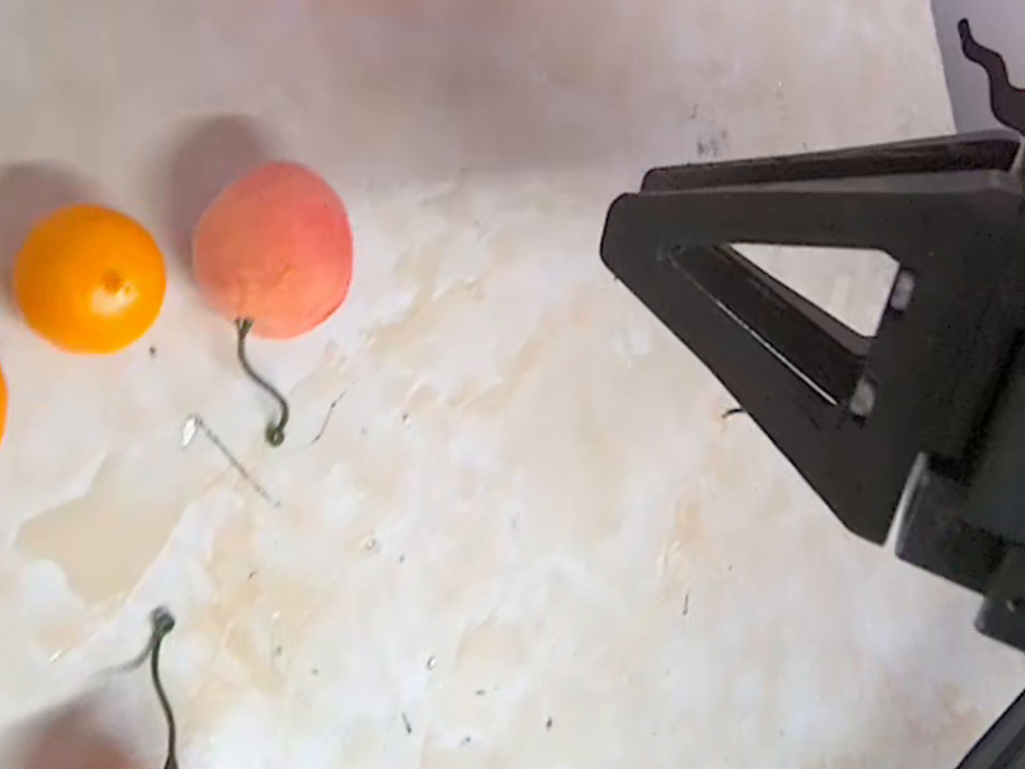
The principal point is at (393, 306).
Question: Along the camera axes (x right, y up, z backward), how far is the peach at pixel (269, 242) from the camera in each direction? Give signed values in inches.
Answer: (-1.3, 0.3, -9.7)

